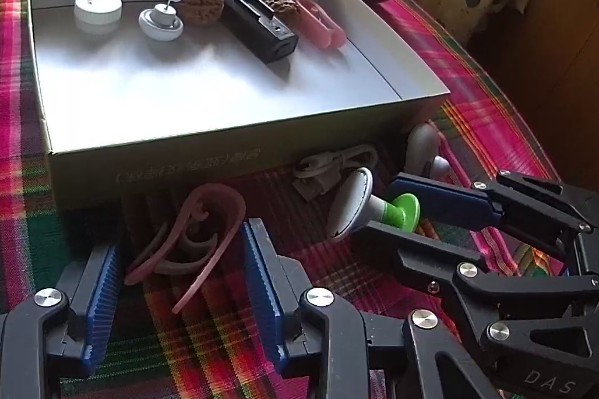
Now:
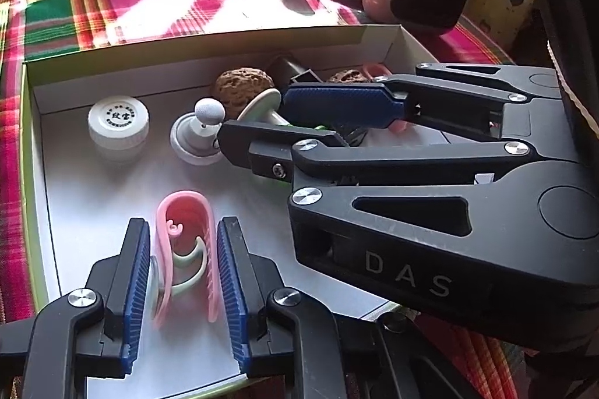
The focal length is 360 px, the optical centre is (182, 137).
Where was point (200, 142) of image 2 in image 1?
[163, 18]
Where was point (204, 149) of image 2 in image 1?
[166, 25]
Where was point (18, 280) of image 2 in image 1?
[5, 103]
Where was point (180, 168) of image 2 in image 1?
[145, 44]
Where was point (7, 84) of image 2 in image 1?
out of view
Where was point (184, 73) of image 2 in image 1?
out of view
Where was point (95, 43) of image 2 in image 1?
out of view
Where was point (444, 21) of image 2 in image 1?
out of view
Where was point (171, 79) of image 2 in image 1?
out of view
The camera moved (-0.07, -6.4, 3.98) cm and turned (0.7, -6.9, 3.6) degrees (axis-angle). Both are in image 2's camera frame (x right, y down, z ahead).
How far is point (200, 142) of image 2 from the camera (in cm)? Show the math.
Same point in image 1: (163, 18)
Lens distortion: small
Without the rotation = (163, 18) rotated by (-0.7, 6.9, -3.6) degrees = (199, 23)
Parallax in y = 23 - 142 = -119 px
Pixels from centre = 23 - 137 = -114 px
Depth = (focal length * move down - pixels from centre * move ahead) / parallax = (360 * (-6.4) - (-114) * 3.98) / (-119) = (-2304 - (-453.72)) / (-119) = -1850.28 / (-119) = 15.5 cm
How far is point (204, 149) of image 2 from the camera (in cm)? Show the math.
Same point in image 1: (166, 25)
Lens distortion: small
Without the rotation = (166, 25) rotated by (-0.7, 6.9, -3.6) degrees = (203, 30)
Parallax in y = 30 - 149 = -119 px
Pixels from centre = 30 - 137 = -107 px
Depth = (focal length * move down - pixels from centre * move ahead) / parallax = (360 * (-6.4) - (-107) * 3.98) / (-119) = (-2304 - (-425.86)) / (-119) = -1878.14 / (-119) = 15.8 cm
